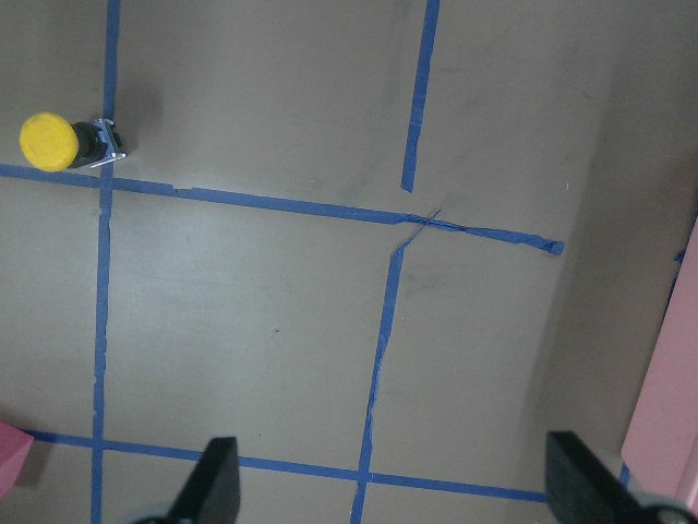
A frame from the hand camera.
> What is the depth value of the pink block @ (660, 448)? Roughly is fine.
Looks like 16 in.
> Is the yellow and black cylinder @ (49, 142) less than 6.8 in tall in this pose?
yes
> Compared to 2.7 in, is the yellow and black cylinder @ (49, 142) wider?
no
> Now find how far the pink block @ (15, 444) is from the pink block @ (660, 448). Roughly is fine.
It's about 21 in.
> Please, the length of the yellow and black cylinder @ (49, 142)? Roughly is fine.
Roughly 2 in at its longest.
